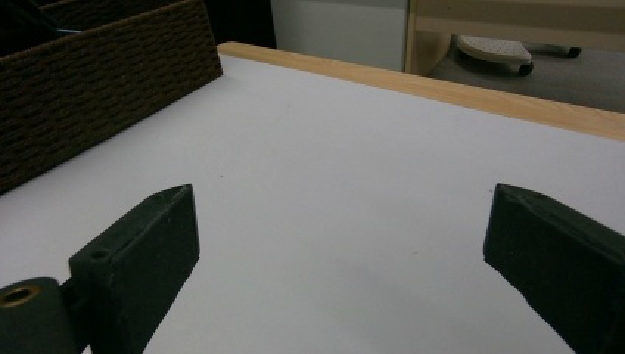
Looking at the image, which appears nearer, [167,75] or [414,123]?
[414,123]

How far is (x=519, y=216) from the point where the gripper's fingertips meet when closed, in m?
0.054

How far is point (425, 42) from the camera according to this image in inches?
58.52

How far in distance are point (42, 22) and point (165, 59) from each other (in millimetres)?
152

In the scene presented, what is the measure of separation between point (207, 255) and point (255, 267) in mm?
45

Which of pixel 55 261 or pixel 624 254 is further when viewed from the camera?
pixel 55 261

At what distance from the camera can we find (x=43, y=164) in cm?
37.2

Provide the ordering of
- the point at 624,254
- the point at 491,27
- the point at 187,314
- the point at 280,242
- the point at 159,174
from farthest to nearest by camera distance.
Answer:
the point at 491,27 > the point at 159,174 > the point at 280,242 > the point at 187,314 > the point at 624,254

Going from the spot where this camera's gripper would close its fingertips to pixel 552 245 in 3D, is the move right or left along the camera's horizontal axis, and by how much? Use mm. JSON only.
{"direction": "right", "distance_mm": 46}

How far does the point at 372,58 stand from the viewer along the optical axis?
1513 millimetres

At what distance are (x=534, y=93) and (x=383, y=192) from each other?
150.2cm

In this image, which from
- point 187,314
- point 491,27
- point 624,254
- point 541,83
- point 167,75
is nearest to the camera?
point 624,254

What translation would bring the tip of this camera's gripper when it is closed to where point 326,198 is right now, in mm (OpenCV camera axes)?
(4, 13, 183)

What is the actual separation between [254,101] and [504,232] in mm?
409

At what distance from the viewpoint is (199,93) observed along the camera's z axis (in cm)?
49.1

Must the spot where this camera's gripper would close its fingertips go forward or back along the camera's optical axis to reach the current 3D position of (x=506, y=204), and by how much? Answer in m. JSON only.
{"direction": "back", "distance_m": 0.028}

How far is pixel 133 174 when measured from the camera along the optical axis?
356 millimetres

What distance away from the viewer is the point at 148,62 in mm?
427

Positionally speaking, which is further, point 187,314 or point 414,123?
point 414,123

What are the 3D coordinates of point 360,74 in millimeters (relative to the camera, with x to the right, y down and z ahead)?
(78, -165, 517)

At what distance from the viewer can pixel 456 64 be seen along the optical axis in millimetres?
1709

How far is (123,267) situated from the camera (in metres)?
0.062

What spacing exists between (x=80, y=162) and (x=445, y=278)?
419 mm

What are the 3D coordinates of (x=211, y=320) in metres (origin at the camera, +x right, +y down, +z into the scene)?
(-0.069, 0.099, 0.220)

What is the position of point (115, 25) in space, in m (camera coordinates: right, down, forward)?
(-0.237, -0.182, 0.383)

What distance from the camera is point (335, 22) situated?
1.503 m

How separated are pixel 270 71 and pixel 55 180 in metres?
0.328
